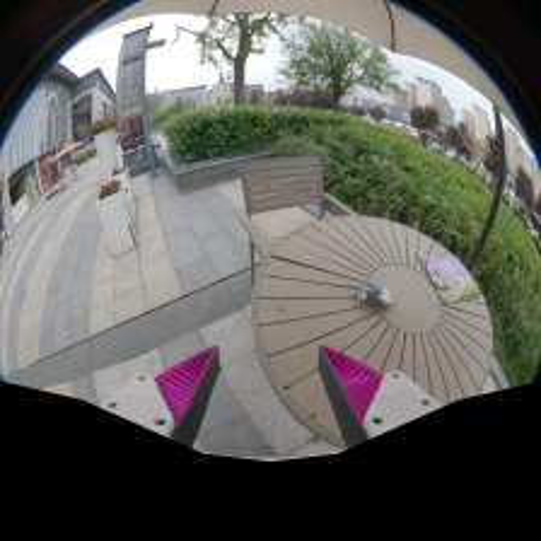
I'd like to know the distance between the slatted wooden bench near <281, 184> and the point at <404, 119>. ~18.6 feet
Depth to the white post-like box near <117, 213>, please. ~5.4 feet
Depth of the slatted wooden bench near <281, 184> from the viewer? ~3.7 feet
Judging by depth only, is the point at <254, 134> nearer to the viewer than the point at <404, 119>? yes
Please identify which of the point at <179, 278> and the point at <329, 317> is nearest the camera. the point at <329, 317>
